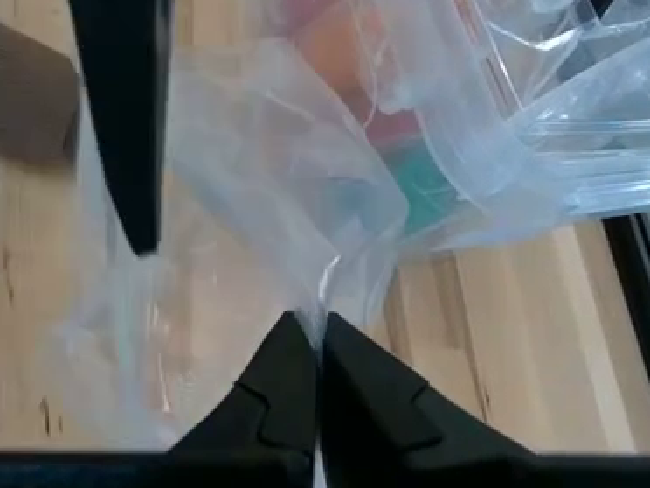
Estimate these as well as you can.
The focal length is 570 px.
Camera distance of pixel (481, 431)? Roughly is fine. I'd estimate 7 cm.
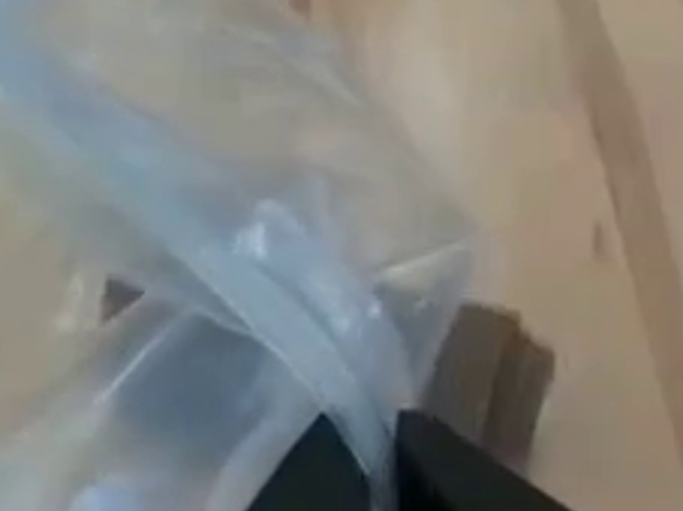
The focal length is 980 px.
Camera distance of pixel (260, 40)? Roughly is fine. I'd estimate 34 cm.
